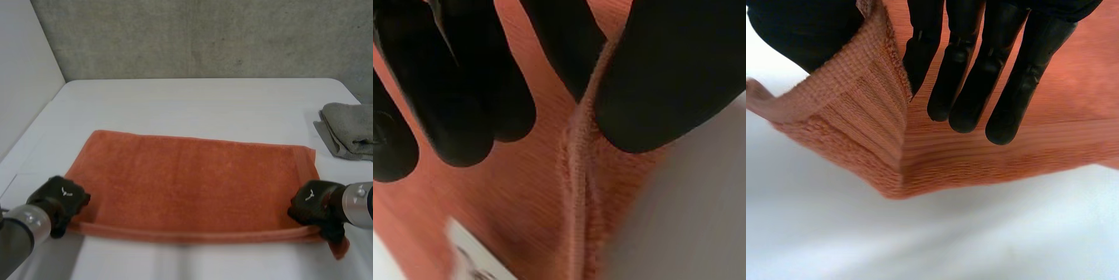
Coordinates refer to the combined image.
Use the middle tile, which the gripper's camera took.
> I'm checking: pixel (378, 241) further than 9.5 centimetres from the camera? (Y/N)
Y.
